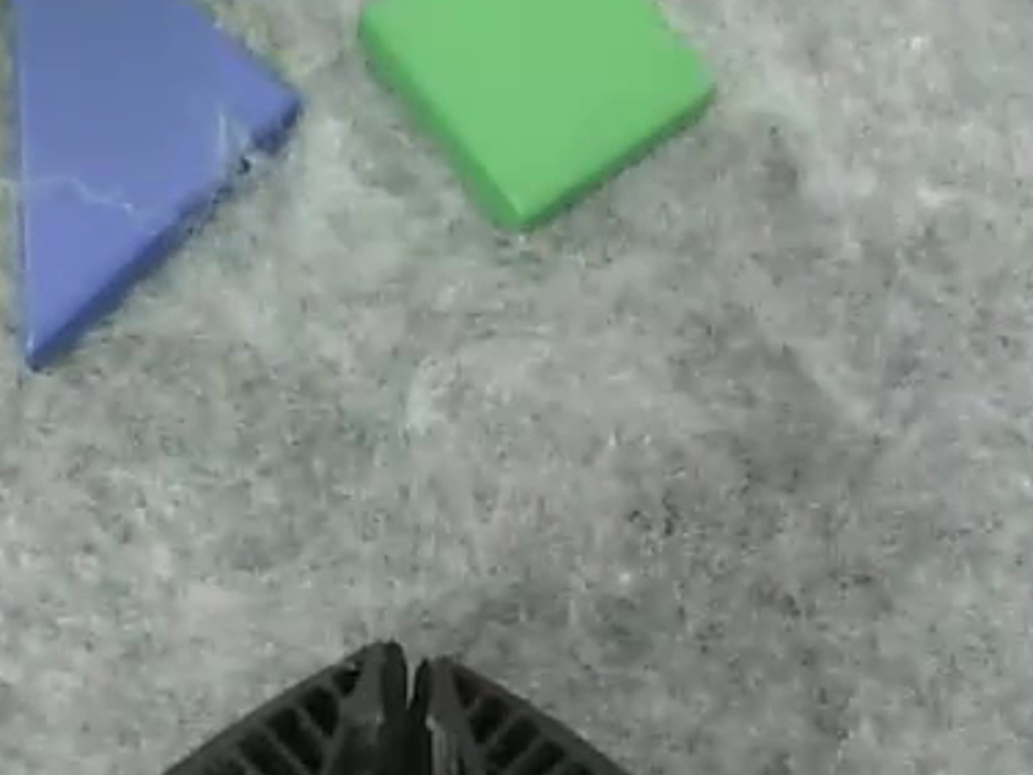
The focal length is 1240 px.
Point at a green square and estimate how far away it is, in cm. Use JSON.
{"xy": [539, 59], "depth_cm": 17.3}
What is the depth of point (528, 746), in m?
0.119
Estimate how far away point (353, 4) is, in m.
0.178
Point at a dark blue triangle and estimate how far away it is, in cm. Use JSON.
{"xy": [119, 105], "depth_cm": 16.0}
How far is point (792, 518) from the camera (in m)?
0.173
